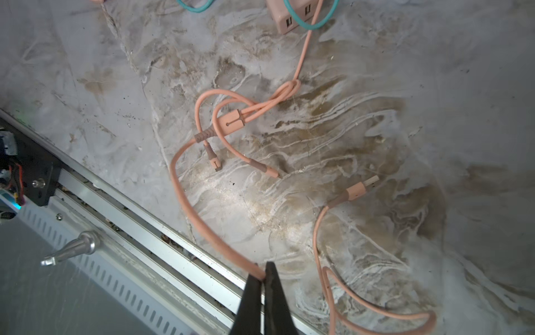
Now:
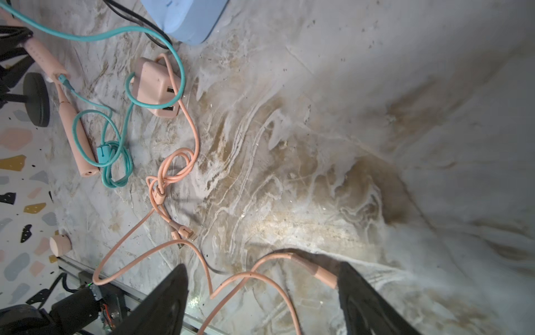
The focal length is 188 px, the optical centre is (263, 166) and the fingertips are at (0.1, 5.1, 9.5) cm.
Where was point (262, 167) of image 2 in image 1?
[348, 144]
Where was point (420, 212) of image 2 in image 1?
[442, 237]
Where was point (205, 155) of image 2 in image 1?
[293, 96]
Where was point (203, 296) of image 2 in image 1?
[203, 217]
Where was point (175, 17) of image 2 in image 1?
out of view
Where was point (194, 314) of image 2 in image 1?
[178, 228]
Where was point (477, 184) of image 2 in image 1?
[482, 238]
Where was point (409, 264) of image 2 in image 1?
[413, 263]
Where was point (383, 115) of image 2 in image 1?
[463, 169]
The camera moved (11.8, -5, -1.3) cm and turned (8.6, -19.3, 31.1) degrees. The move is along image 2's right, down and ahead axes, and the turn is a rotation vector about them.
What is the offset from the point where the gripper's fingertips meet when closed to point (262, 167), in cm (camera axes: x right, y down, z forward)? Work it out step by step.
Match in image 1: (348, 144)
Lens distortion: small
Without the rotation = (348, 144) rotated by (-8.6, 19.3, -31.1) degrees = (411, 102)
Disparity in x = 411 - 262 = 149 px
Pixels from centre = 411 - 263 = 148 px
Depth = (focal length * move right - pixels from centre * move ahead) / disparity = (188 * 11.8 - 148 * (-1.3)) / 149 = (2218.4 - (-192.4)) / 149 = 2410.8 / 149 = 16.2 cm
Right of the camera = (x - centre x) * depth / focal length = (262 - 263) * 16.2 / 188 = -0.1 cm
Down from the camera = (y - centre y) * depth / focal length = (167 - 166) * 16.2 / 188 = 0.1 cm
From the fingertips = (right, down, depth) - fingertips = (-0.1, 0.1, 16.2) - (0.1, 5.1, 9.5) = (-0.2, -5.0, 6.7) cm
Between the fingers? no
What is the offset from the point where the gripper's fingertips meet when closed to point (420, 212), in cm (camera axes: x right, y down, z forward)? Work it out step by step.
Match in image 1: (442, 237)
Lens distortion: small
Without the rotation = (442, 237) rotated by (-8.6, 19.3, -31.1) degrees = (678, 124)
Disparity in x = 678 - 420 = 258 px
Pixels from centre = 678 - 263 = 415 px
Depth = (focal length * move right - pixels from centre * move ahead) / disparity = (188 * 11.8 - 415 * (-1.3)) / 258 = (2218.4 - (-539.5)) / 258 = 2757.9 / 258 = 10.7 cm
Right of the camera: about 9.0 cm
Down from the camera: about 2.4 cm
From the fingertips = (right, down, depth) - fingertips = (9.0, 2.4, 10.7) - (0.1, 5.1, 9.5) = (8.9, -2.7, 1.2) cm
Between the fingers? no
